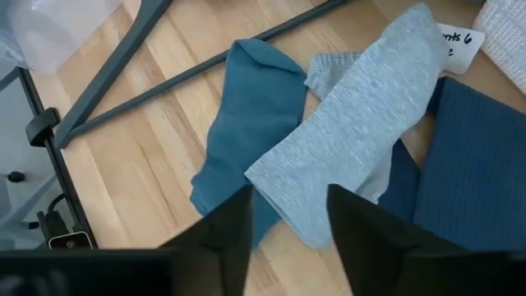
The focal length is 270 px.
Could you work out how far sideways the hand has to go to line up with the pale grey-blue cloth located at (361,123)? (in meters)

Right by 0.061 m.

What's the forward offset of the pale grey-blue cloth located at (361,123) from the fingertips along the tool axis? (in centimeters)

Around 9.5 cm.

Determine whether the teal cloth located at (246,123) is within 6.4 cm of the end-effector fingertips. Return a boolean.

False

